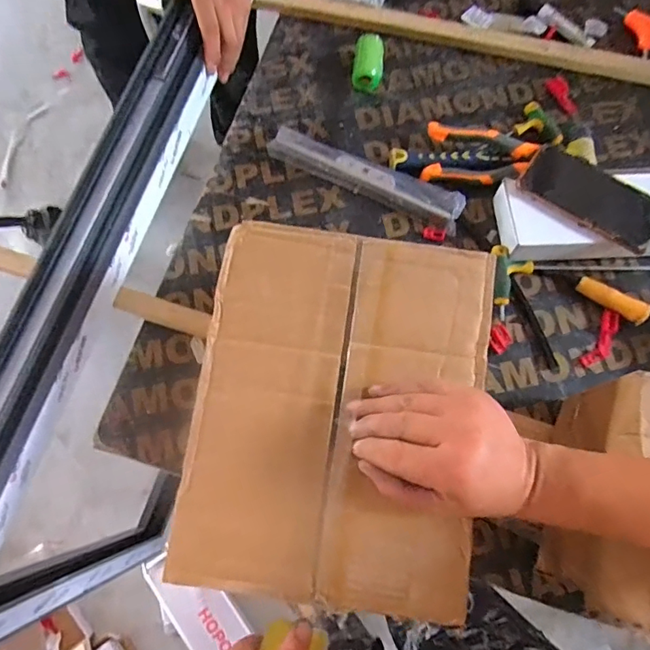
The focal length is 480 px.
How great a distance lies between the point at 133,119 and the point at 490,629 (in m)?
0.760

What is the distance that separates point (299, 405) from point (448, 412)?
0.399 feet

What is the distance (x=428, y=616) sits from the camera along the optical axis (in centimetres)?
34.7

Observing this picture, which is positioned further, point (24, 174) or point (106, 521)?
point (24, 174)

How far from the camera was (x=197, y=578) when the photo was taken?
1.163 feet

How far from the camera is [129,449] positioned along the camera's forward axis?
0.540 m

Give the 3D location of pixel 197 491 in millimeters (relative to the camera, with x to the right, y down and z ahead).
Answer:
(-98, 128, 372)

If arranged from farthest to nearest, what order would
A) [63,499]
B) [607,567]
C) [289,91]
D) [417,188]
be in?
1. [63,499]
2. [289,91]
3. [417,188]
4. [607,567]

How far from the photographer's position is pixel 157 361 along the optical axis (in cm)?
56.1

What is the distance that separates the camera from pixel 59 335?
51.2cm

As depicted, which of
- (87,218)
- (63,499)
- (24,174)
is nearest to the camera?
(87,218)

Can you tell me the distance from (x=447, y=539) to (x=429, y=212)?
0.385 metres

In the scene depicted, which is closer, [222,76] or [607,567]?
[607,567]

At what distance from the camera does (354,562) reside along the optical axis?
0.360m

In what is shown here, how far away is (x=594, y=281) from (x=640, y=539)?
341 millimetres

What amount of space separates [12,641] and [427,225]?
4.654 ft

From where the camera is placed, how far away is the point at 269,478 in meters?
0.379

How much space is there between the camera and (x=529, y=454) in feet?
1.127

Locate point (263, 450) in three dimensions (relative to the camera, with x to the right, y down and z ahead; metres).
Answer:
(-0.049, 0.099, 0.383)

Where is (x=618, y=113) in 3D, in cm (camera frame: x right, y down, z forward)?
(39.6, -28.5, 65.2)

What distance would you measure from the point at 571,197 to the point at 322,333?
40.9cm

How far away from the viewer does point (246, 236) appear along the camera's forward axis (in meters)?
0.407

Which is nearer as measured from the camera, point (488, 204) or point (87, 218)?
point (87, 218)
